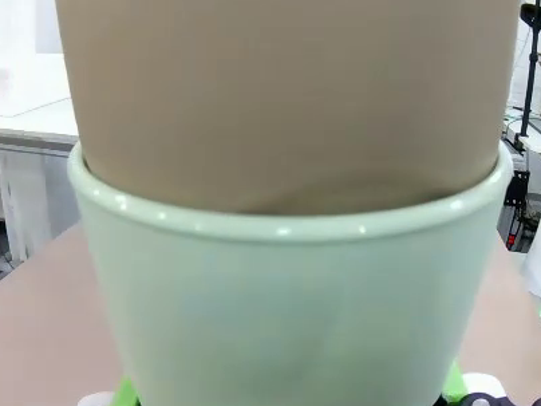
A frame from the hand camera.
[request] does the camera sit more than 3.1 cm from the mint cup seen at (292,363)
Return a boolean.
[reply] True
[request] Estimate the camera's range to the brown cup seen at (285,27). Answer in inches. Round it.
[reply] 2 in
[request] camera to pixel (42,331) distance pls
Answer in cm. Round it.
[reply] 41 cm
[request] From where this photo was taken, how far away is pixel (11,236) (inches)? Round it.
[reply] 84 in
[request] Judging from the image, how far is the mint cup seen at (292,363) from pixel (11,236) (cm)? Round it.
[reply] 242 cm
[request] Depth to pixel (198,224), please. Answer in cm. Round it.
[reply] 6 cm
